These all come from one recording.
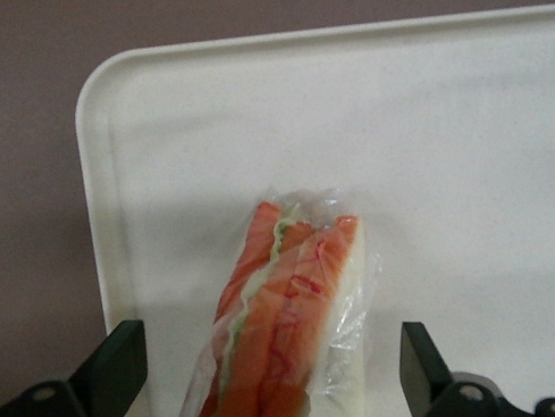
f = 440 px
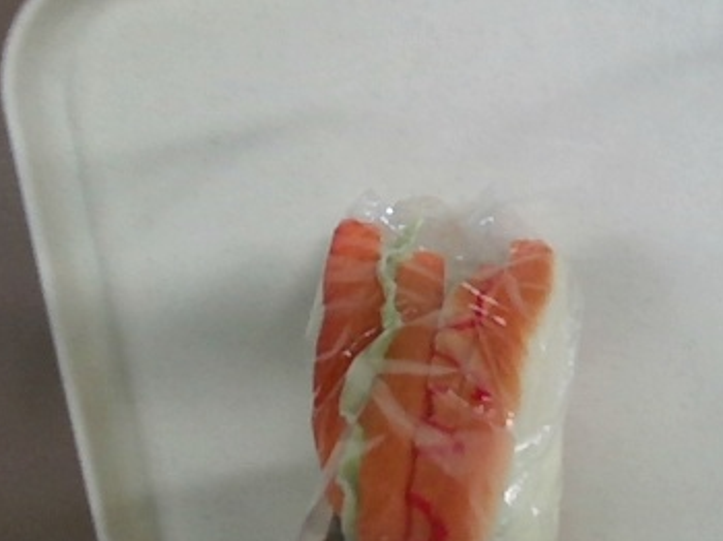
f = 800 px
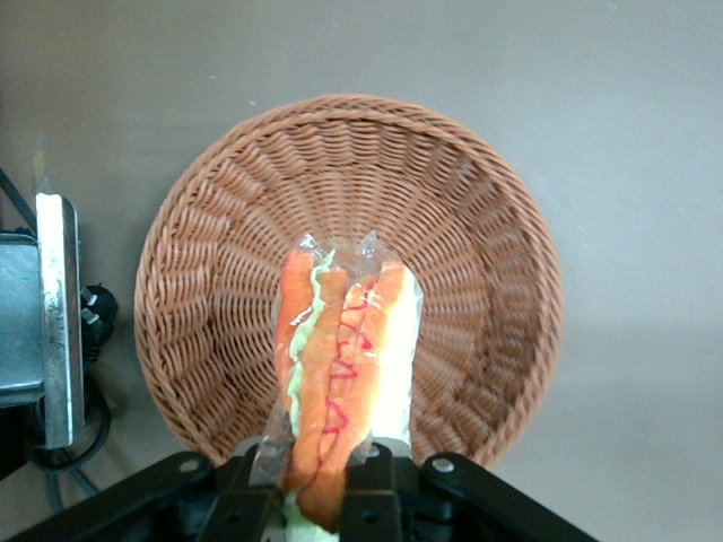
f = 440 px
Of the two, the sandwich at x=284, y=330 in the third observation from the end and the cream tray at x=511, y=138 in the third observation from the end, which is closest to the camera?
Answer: The sandwich.
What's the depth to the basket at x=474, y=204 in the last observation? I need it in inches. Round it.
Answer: It's about 13 in away.
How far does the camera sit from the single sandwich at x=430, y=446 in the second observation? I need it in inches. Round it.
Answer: 5 in.
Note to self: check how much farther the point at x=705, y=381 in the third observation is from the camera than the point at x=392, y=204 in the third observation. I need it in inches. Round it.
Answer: About 2 in.
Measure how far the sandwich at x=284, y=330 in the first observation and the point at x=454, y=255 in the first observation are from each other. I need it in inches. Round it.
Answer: Estimated: 4 in.
